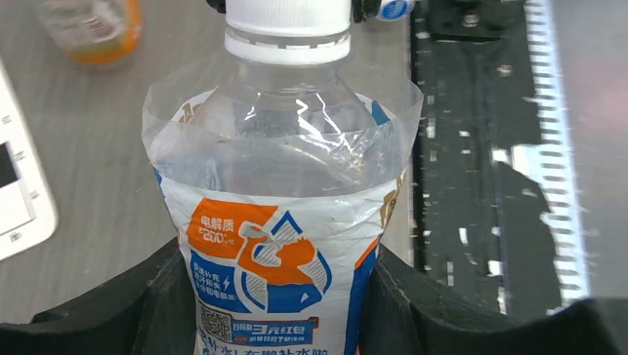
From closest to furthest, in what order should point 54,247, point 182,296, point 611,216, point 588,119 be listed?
point 182,296
point 54,247
point 611,216
point 588,119

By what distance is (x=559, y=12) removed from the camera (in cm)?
41.9

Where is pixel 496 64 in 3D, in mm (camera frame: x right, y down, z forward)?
(164, -102, 395)

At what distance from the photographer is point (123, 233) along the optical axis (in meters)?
0.32

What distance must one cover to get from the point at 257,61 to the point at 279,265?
47 mm

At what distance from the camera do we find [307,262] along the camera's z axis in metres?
0.10

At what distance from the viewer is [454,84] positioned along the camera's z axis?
0.39m

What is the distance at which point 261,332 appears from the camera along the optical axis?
4.30 inches

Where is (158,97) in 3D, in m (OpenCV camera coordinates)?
(-0.039, -0.020, 0.103)

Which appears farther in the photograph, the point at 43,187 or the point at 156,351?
the point at 43,187

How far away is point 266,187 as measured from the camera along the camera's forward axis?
0.09 metres

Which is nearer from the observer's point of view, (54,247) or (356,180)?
(356,180)

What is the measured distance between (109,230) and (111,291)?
0.862 feet

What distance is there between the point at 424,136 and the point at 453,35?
0.10 meters

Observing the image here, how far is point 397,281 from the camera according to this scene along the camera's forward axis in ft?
0.32

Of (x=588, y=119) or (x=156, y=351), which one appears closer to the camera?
(x=156, y=351)

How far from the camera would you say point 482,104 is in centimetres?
38.1

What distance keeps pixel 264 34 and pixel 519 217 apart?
32.1 cm

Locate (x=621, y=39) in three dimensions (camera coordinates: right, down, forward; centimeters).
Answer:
(28.6, -12.9, 41.6)

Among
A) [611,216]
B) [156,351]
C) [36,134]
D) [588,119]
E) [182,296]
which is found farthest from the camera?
[588,119]

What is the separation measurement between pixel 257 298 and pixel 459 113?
31.9cm

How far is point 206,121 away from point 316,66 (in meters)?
0.03

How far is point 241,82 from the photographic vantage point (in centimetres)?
9.7
